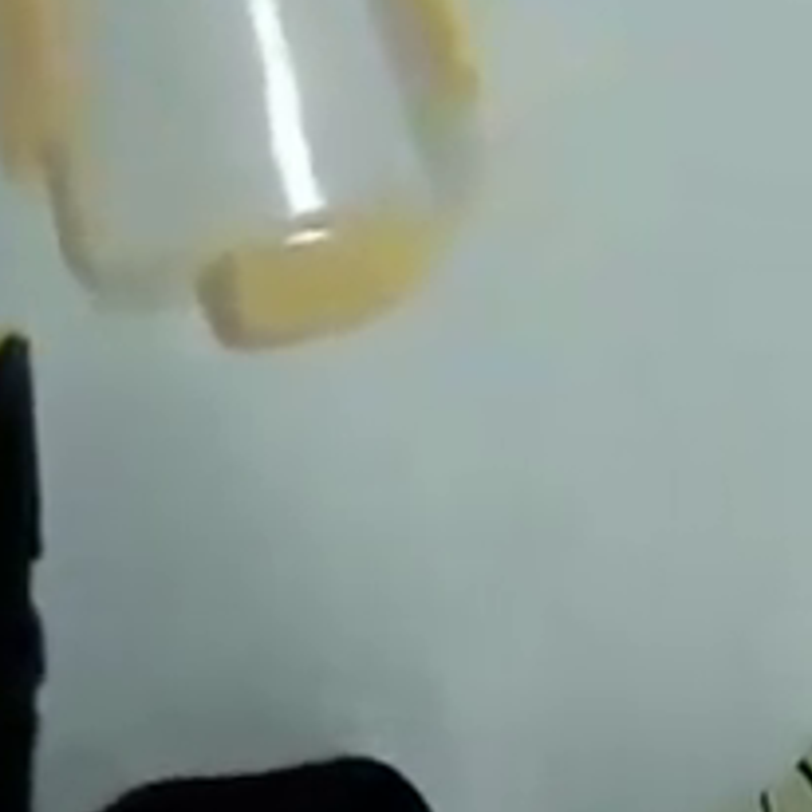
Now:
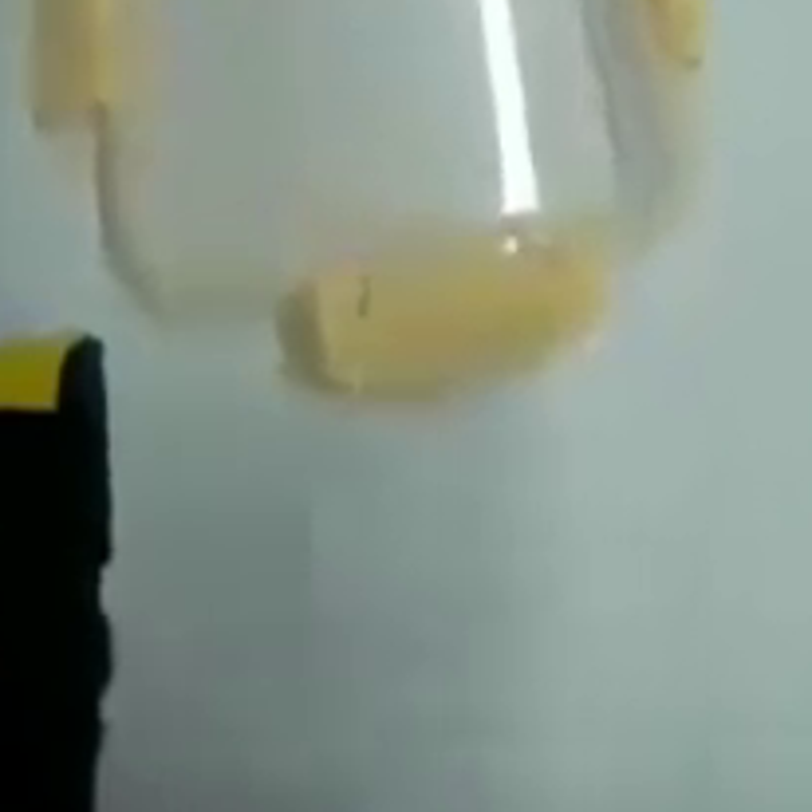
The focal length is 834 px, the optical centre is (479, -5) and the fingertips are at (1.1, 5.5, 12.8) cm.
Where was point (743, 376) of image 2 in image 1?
[554, 315]
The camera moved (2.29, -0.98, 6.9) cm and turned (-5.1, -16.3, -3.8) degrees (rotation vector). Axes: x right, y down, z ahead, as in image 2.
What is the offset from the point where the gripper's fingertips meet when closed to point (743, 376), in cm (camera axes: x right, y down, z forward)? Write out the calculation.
In image 1: (554, 315)
Lens distortion: too large to triangulate
Depth ≈ 19.2 cm
Right of the camera ≈ 6.8 cm
Down from the camera ≈ 9.9 cm
Offset = (right, down, depth) − fingertips = (6.8, 9.9, 19.2) − (1.1, 5.5, 12.8) = (5.7, 4.4, 6.4) cm
Would closing now pinch that exact spot? no
